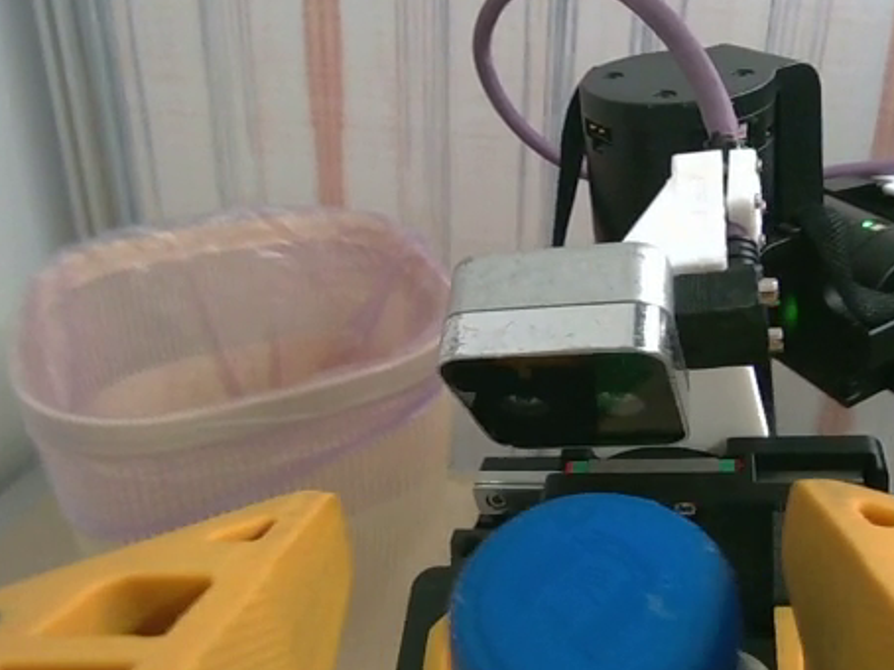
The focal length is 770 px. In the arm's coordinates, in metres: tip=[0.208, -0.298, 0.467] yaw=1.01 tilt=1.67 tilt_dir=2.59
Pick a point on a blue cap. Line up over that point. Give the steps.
Blue cap: at (591, 607)
Where the gripper would land: (558, 551)
Offset right in the image ≈ 0.003 m
Offset up in the image ≈ -0.009 m
Image right, in the arm's axes = (cos(yaw), sin(yaw)) = (cos(1.01), sin(1.01)) = (0.532, 0.847)
Image up, in the arm's axes = (-sin(yaw), cos(yaw)) = (-0.847, 0.532)
Move = offset right × image right + offset up × image up = 0.003 × (0.532, 0.847) + (-0.009) × (-0.847, 0.532) = (0.009, -0.002) m
Target = tip + move = (0.208, -0.298) + (0.009, -0.002) = (0.217, -0.300) m
Length of the move = √(0.009² + (-0.002)²) = 0.009 m
Lined up already (within 0.02 m)? 0.009 < 0.02, so yes
